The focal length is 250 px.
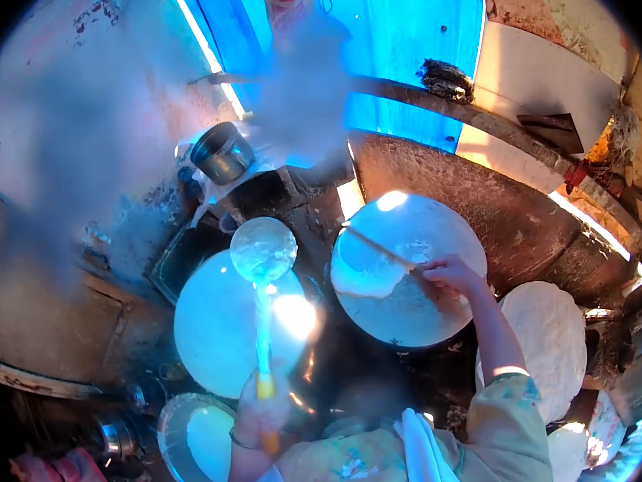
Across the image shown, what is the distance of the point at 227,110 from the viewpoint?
94.1cm

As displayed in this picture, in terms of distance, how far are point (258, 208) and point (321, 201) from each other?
20.1 cm

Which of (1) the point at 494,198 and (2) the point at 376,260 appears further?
(1) the point at 494,198

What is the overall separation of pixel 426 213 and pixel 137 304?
1247 millimetres

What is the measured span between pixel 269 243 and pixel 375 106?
539 mm

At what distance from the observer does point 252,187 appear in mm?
693

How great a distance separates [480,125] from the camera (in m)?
0.427

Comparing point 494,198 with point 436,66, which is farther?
point 494,198

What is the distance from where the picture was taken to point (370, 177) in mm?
947

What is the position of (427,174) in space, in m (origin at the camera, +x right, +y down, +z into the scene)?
(0.342, -0.217, 0.735)

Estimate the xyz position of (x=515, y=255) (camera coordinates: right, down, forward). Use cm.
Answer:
(72.1, 4.2, 71.4)

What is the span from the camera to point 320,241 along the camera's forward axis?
0.887 m

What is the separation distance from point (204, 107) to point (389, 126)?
737 millimetres

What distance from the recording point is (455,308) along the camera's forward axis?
46.0cm

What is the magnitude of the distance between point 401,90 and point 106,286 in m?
1.235

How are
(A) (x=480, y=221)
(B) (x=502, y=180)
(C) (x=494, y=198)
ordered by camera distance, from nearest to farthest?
(B) (x=502, y=180) → (C) (x=494, y=198) → (A) (x=480, y=221)

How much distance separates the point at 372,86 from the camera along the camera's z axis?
0.527 m

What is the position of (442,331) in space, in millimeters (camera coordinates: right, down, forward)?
(259, 188, 455)

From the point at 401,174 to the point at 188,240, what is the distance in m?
0.889

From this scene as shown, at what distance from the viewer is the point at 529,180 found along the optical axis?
47.8cm

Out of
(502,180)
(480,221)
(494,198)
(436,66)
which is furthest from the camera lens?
(480,221)

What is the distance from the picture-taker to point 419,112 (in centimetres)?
57.5
